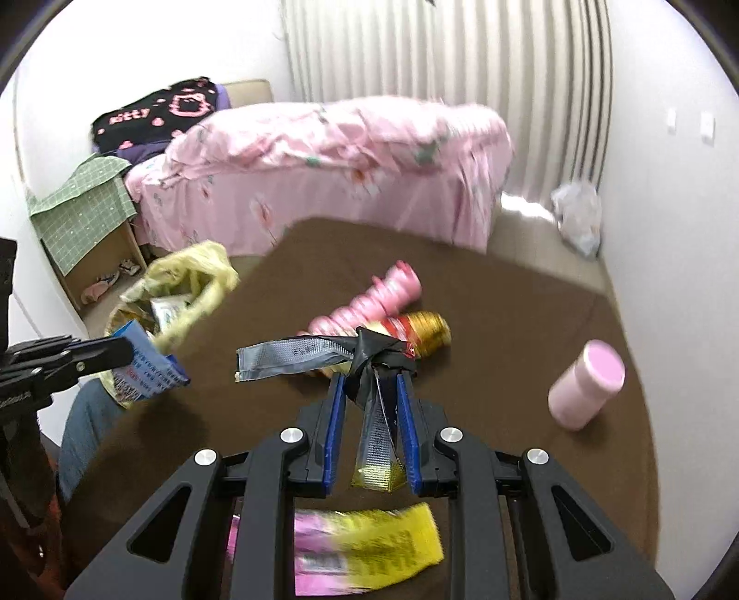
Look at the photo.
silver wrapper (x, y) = (x=296, y=357)
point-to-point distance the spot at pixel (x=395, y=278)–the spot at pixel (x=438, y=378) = 0.118 meters
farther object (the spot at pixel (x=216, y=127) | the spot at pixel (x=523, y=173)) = the spot at pixel (x=523, y=173)
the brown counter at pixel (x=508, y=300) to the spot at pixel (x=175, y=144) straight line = 1.154 meters
